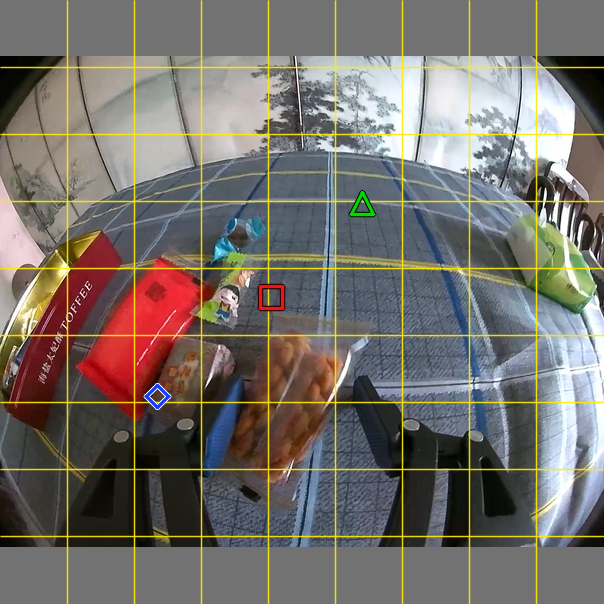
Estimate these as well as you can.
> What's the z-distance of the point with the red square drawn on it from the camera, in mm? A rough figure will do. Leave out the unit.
166
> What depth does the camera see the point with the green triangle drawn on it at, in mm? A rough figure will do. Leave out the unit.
242
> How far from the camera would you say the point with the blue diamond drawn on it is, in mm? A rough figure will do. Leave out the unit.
104
